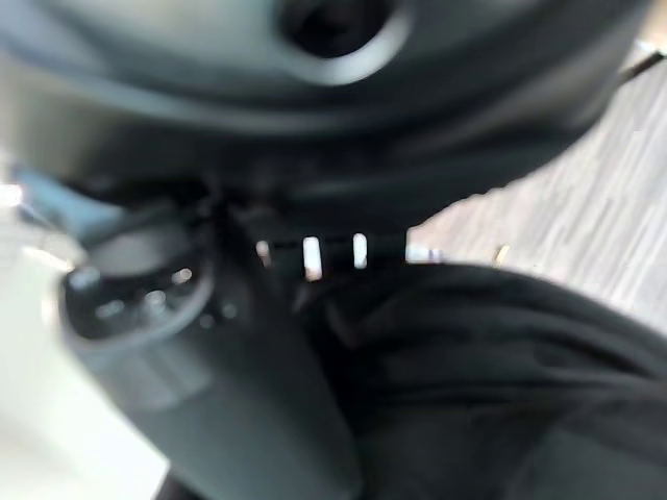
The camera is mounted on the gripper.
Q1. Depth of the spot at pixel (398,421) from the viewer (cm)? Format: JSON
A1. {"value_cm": 11.1}

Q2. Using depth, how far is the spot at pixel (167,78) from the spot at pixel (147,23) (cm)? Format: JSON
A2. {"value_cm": 0.7}

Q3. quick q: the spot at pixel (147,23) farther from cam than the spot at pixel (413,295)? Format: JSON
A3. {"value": false}

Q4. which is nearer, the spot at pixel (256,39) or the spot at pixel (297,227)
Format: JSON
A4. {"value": "spot at pixel (256,39)"}

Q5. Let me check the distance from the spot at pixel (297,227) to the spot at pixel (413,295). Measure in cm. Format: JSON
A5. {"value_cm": 7.9}

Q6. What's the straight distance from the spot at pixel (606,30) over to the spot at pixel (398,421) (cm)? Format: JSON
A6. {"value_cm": 11.3}

